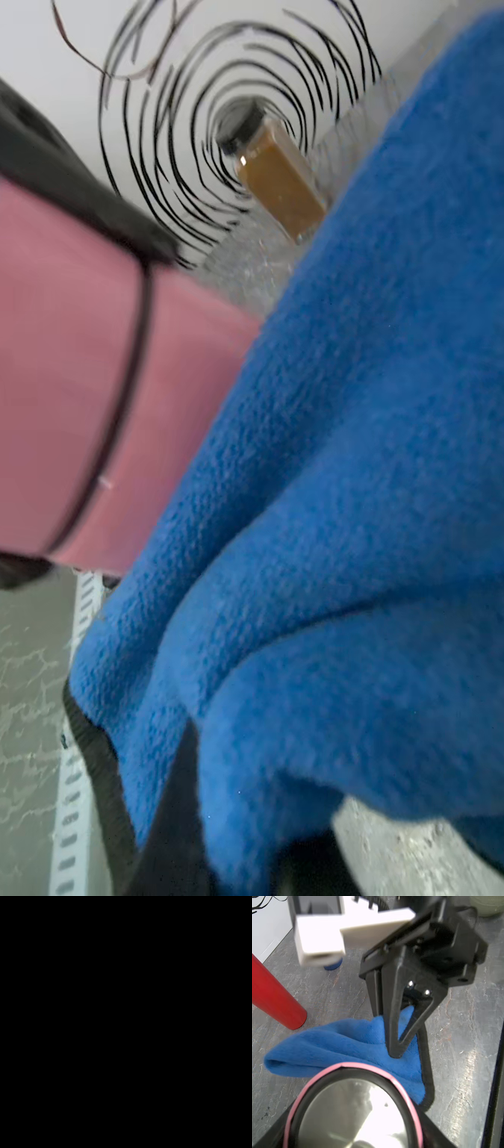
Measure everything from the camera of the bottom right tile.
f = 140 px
Input: Is the steel cap seen at 353,1114 nearer the camera than the point at 376,946, or is it the reverse? Tell me briefly.
Output: The steel cap seen at 353,1114 is closest.
Input: Is the point at 469,1031 or the point at 297,1036 the nearer one? Tell me briefly.
Output: The point at 297,1036 is in front.
Input: Give me the depth of the point at 375,1058. Tell me briefly.
Output: Roughly 0.126 meters from the viewpoint.
Input: Quick one: depth of the point at 481,1113? Tell me briefly.
Output: 0.255 meters from the camera.
Input: Need depth of the point at 280,957 from the camera. Tell me briefly.
Output: It's 0.461 meters away.
Input: So how far away from us is the point at 255,1085 in this picture? Tell me briefly.
Output: Around 0.281 meters.
